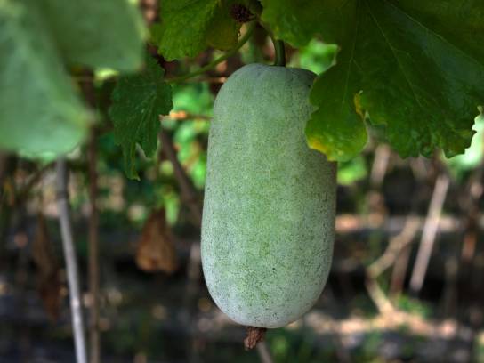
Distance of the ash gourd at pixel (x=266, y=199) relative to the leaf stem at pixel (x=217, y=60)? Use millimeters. Looks like 216 millimeters.
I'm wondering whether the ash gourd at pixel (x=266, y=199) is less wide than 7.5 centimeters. no
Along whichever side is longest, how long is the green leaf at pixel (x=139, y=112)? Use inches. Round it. That's around 6 inches.
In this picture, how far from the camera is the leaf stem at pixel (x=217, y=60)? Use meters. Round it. Approximately 1.50 meters.
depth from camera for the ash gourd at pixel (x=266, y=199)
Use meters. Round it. About 1.39 meters from the camera.
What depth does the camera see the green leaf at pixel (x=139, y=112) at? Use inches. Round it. Somewhere near 58 inches.
